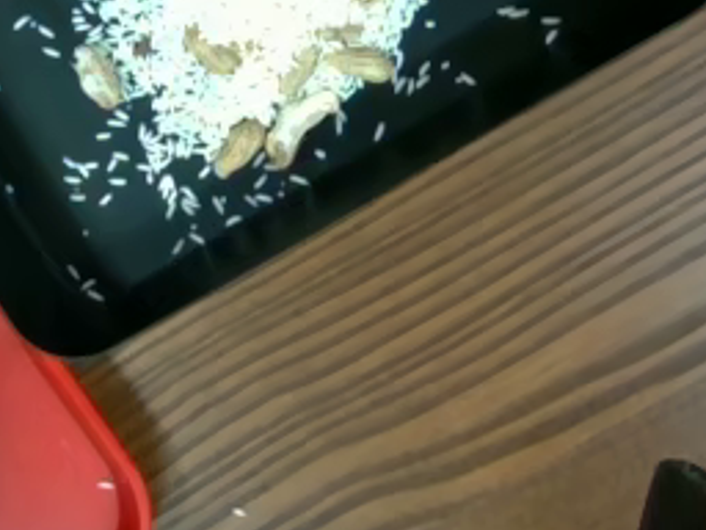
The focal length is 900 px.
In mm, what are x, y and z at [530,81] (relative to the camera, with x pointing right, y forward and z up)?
(63, 332, 67)

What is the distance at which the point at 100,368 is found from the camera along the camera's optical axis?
35.1 centimetres

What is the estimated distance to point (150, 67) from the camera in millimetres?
320

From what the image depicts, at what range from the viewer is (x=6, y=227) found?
0.32 m

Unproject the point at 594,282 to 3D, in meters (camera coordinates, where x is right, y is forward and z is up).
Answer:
(0.089, 0.358, -0.006)

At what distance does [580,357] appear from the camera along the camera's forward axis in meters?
0.36

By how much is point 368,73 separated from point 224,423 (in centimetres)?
14.8

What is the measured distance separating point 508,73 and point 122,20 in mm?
142

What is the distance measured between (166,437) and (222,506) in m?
0.04

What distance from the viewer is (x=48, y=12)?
0.31 metres

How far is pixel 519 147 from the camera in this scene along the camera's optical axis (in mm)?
343

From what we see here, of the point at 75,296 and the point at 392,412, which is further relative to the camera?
the point at 392,412

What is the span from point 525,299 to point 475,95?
8.1cm

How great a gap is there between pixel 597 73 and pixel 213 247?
155 mm

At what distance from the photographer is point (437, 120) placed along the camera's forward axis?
333 mm

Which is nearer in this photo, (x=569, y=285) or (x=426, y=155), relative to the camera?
(x=426, y=155)

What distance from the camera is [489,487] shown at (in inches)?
14.74

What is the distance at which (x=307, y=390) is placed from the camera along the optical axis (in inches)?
14.17

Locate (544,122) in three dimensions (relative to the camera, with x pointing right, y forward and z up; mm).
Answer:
(69, 342, 53)

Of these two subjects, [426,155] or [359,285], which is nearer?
[426,155]

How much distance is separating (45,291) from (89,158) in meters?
0.05
